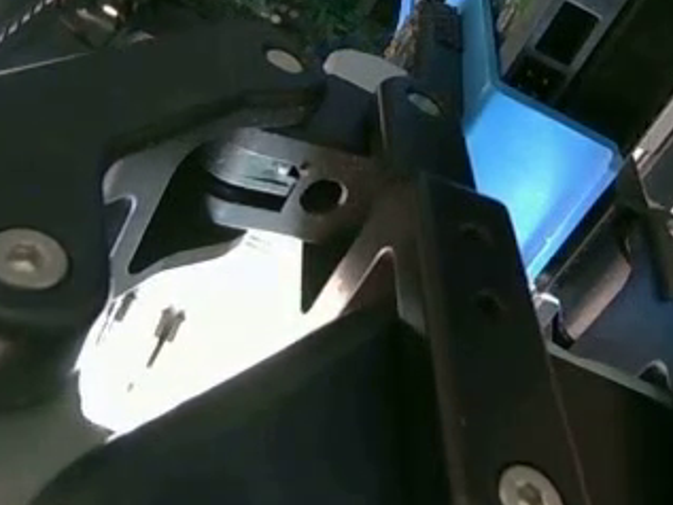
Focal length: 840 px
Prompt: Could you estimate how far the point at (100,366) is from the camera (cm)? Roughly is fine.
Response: Roughly 65 centimetres

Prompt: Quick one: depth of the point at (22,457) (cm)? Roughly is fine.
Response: Roughly 7 centimetres

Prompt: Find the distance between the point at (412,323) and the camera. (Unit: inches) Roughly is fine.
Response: Roughly 3 inches

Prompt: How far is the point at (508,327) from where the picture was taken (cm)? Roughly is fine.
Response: Roughly 8 centimetres

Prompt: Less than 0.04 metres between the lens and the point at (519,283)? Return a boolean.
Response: False

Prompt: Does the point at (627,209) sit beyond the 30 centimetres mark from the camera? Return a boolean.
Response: False

